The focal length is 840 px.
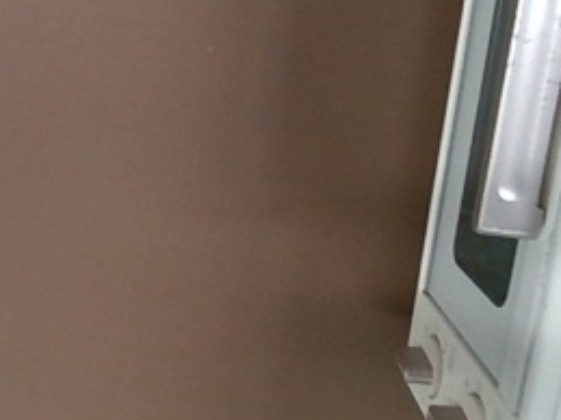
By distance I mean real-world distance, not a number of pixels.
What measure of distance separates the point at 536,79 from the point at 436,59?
191mm

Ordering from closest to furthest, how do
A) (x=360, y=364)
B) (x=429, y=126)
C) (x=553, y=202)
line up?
(x=553, y=202)
(x=429, y=126)
(x=360, y=364)

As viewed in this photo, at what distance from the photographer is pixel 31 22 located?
507mm

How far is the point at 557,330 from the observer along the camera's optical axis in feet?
1.232

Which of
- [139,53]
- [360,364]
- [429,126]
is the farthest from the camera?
[360,364]

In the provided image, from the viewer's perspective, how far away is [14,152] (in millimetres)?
526

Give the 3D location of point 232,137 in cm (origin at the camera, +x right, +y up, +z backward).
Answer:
(-3.2, 4.7, -54.2)

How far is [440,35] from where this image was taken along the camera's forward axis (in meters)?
0.540

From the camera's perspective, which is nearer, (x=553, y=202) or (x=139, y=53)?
(x=553, y=202)

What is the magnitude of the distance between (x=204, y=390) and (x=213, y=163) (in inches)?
6.39

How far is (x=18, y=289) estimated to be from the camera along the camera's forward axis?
55.0cm

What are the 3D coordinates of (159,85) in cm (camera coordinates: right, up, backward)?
(-7.8, 8.0, -52.7)

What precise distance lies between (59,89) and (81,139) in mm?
35

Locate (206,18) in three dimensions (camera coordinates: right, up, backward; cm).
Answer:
(-4.7, 12.0, -52.0)

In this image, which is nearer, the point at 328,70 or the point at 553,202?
the point at 553,202

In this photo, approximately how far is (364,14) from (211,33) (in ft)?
0.318

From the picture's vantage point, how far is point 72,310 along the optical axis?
0.559 m

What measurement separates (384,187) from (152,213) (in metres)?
0.153

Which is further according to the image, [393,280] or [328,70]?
[393,280]

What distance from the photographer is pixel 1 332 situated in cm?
55.7

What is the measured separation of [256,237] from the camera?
1.840 feet

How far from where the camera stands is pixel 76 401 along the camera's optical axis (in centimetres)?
57.6

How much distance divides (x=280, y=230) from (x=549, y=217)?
0.225 m
